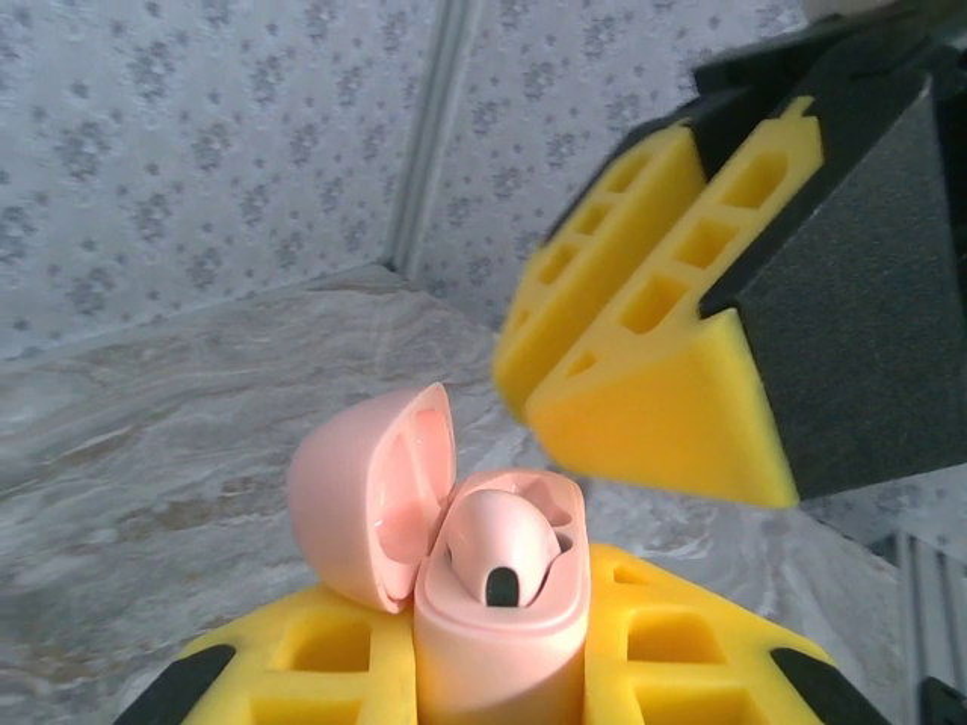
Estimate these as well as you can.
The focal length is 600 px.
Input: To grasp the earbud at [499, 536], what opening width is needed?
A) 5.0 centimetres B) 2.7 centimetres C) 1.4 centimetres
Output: C) 1.4 centimetres
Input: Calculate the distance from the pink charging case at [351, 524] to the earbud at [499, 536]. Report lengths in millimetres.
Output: 16 millimetres
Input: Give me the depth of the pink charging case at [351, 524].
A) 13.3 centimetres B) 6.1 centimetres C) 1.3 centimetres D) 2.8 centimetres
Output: B) 6.1 centimetres
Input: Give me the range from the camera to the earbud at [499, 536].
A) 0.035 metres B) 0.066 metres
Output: B) 0.066 metres
